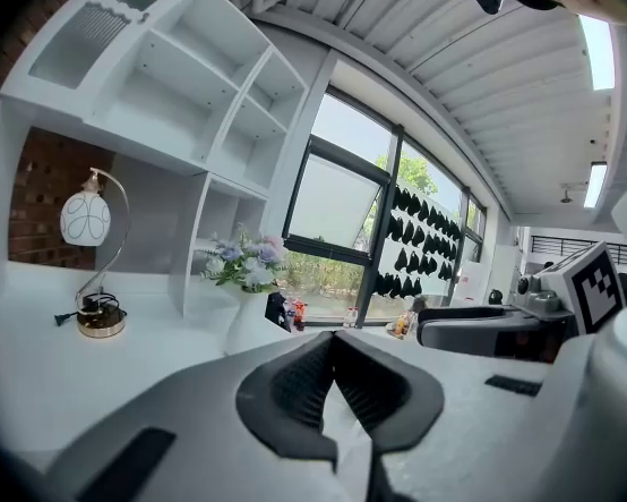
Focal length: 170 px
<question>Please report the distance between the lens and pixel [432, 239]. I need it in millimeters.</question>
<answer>Somewhere near 1963 mm.</answer>
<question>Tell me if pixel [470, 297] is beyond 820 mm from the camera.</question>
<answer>yes</answer>
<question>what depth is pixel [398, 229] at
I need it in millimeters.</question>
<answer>That's 1712 mm.</answer>
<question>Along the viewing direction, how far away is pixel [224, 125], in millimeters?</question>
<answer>It's about 487 mm away.</answer>
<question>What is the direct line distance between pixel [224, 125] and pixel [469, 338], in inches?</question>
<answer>The distance is about 30.4 in.</answer>
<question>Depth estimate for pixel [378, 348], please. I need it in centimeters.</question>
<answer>About 7.6 cm from the camera.</answer>
